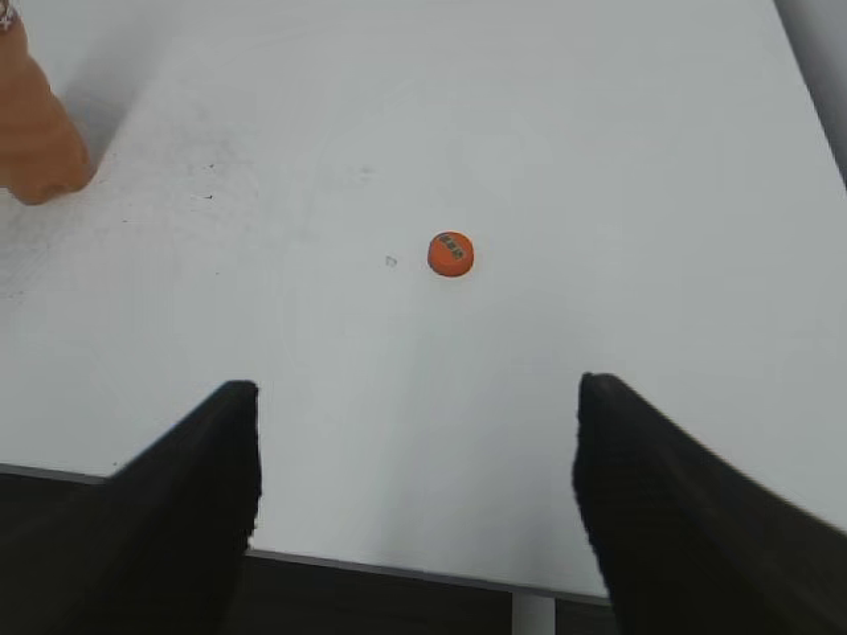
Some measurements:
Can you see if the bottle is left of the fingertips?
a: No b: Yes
b
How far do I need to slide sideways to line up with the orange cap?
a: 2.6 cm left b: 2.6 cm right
b
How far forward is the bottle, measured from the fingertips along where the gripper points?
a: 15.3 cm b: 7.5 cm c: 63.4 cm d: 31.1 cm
d
